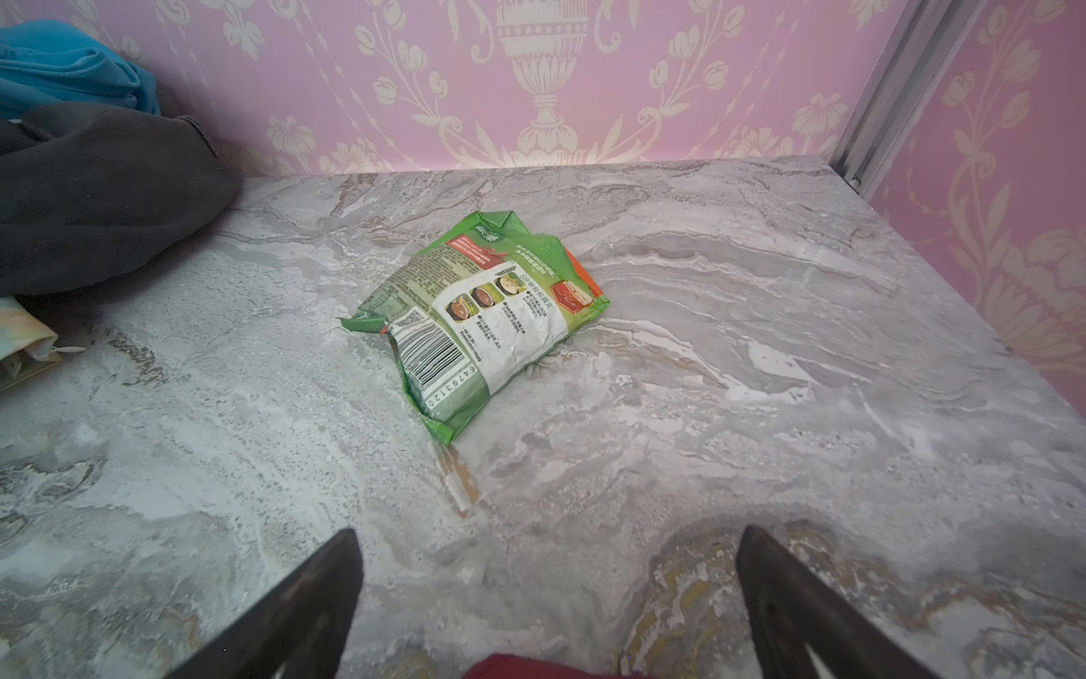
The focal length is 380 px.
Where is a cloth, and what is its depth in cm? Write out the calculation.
Pixel: (115, 180)
Edge pixels: (120, 108), (120, 273)
Apparent size = 273 - 108 = 165 px
Real size ~ 10.7 cm
Depth = focal length * real size / apparent size = 380 * 10.7 / 165 = 24.6 cm
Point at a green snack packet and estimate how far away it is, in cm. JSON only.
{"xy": [495, 293], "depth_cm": 22.8}
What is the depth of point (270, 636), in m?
0.062
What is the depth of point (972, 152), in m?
0.306
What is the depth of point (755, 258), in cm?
28.3
